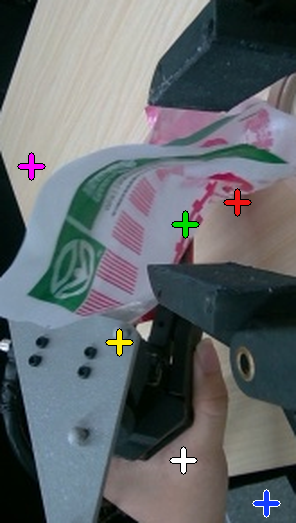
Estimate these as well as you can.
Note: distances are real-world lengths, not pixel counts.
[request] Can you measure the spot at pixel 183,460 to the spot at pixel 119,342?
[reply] 94 millimeters
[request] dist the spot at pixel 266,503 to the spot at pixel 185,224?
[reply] 1241 millimeters
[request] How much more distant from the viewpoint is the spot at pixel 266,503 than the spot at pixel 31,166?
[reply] 567 millimeters
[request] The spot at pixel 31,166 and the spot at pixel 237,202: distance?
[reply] 381 millimeters
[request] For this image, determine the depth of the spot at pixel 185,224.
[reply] 151 millimeters
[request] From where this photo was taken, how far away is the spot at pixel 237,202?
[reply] 299 millimeters
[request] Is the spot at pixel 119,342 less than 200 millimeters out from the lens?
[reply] Yes
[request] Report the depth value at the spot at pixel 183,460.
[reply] 203 millimeters
